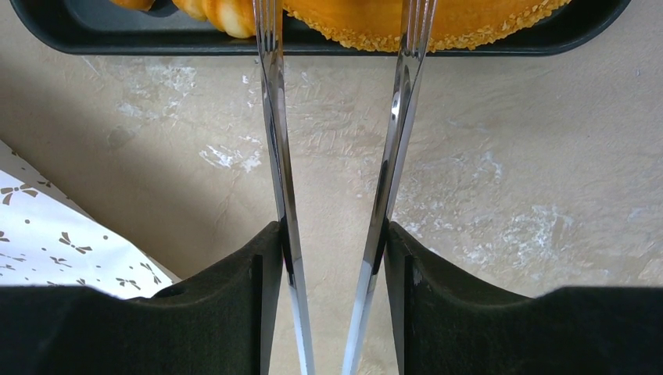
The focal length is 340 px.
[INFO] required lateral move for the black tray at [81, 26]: left
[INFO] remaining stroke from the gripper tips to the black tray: 14.2 cm
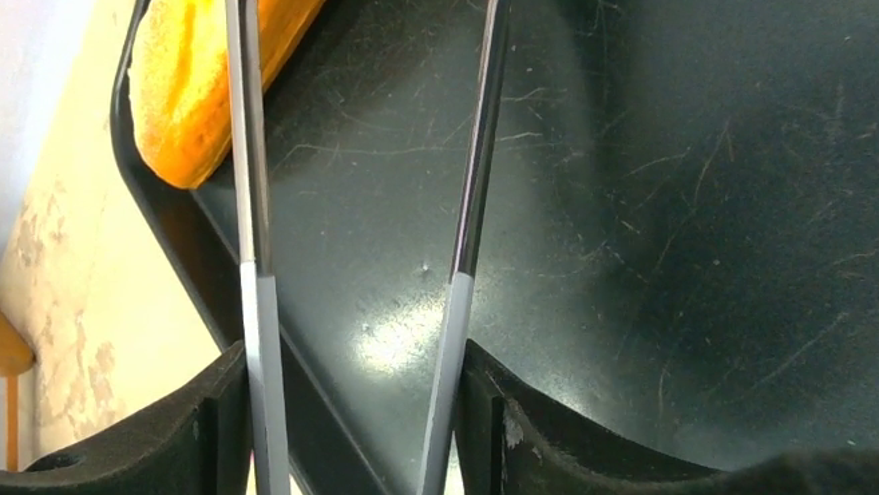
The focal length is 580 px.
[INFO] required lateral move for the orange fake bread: left
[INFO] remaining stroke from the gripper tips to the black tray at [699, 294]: 0.7 cm
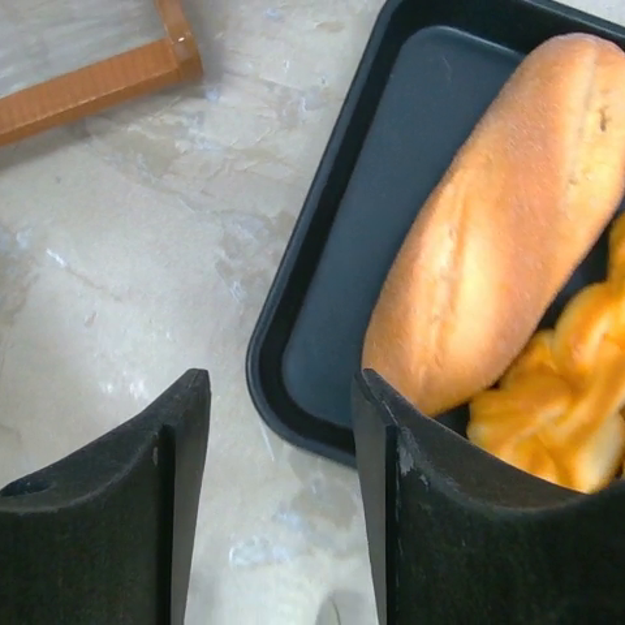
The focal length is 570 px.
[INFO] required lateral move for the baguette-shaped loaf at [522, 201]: right
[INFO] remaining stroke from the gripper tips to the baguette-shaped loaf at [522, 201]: 10.2 cm
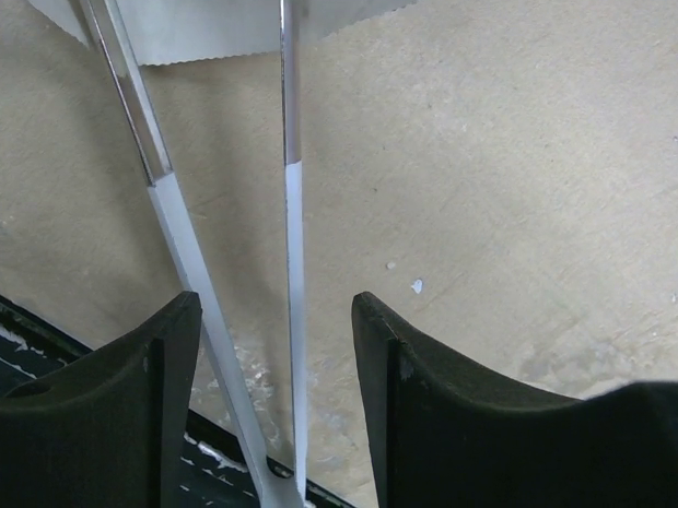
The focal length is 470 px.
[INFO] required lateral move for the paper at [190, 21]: left
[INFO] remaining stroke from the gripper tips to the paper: 7.6 cm
